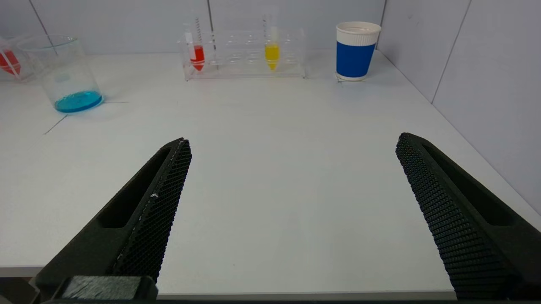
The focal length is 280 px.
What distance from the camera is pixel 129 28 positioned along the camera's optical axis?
0.648 m

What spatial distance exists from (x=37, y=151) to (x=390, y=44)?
2.192 feet

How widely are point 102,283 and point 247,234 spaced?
0.663 feet

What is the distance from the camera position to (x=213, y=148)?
0.364 m

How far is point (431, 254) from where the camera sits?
0.237 m

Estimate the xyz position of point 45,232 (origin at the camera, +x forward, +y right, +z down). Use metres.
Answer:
(0.263, -0.219, 0.074)

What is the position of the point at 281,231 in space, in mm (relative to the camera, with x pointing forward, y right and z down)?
(260, 8, 72)

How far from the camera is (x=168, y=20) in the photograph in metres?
0.638

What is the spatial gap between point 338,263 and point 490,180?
0.702 ft

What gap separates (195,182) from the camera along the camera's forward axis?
12.40 inches

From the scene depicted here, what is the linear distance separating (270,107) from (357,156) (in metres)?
0.172

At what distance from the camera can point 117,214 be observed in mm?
84

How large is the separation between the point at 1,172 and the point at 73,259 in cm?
38.9

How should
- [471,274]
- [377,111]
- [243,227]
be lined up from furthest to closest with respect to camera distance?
[377,111] → [243,227] → [471,274]

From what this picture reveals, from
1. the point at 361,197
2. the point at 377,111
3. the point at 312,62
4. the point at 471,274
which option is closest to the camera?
the point at 471,274

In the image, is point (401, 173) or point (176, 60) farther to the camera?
point (176, 60)

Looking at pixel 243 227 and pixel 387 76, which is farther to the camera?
pixel 387 76

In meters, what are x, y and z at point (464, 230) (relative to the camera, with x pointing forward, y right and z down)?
(0.079, 0.055, 0.022)

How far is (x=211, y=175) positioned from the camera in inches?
12.73

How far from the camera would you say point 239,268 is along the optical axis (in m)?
0.231

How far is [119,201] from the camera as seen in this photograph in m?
0.086

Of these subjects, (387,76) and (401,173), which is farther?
(387,76)

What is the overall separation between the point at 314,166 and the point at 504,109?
0.224 metres
